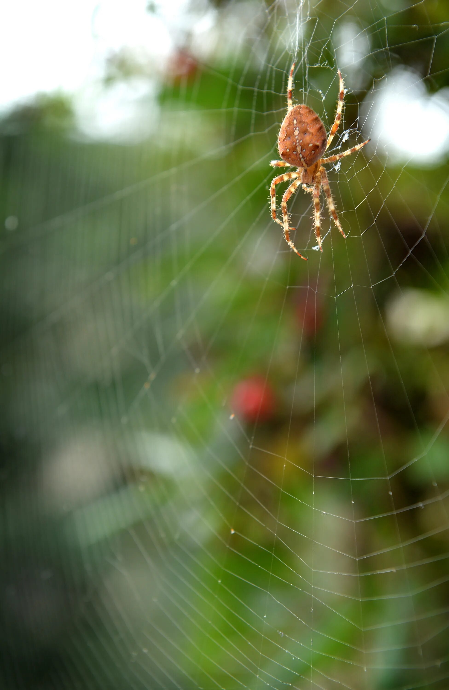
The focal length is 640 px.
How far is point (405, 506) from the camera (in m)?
0.10
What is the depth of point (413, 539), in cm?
10.2
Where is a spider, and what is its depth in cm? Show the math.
Location: (307, 160)
Endpoints: (294, 63), (301, 258)
Size in pixels = sqrt((301 - 294)^2 + (258 - 63)^2) = 195 px
Actual size ≈ 3.8 cm
Distance = focal length * actual size / size in pixels = 640 * 3.8 / 195 = 12.5 cm
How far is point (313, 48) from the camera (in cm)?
11.5
